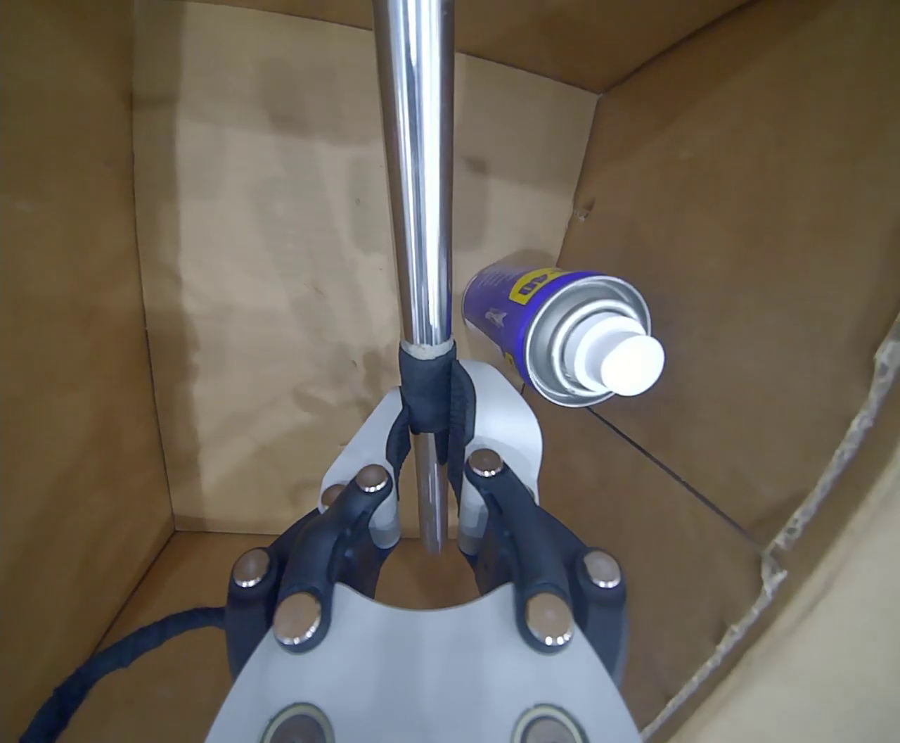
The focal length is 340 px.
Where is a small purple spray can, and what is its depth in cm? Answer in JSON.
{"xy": [576, 336], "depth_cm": 9.8}
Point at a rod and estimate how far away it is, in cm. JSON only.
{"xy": [423, 148], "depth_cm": 7.2}
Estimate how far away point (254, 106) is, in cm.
14.4
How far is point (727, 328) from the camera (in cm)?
9.6
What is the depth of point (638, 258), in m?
0.132
